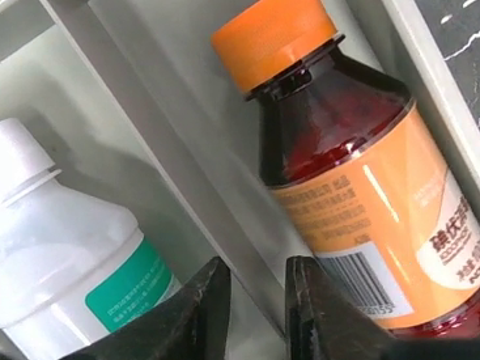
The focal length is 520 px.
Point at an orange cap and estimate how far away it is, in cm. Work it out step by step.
Position in the image: (276, 32)
Edge pixels: (225, 65), (321, 3)
Size in the image = √((321 - 225)² + (65 - 3)²) = 114 px
Real size ≈ 2.6 cm
Distance = focal length × real size / size in the image = 520 × 2.6 / 114 = 11.9 cm
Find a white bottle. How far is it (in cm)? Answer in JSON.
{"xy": [49, 241], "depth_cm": 12.4}
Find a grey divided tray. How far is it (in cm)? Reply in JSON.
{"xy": [421, 84], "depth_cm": 13.3}
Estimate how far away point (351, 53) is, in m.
0.152
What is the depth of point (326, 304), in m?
0.102
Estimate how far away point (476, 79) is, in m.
0.158
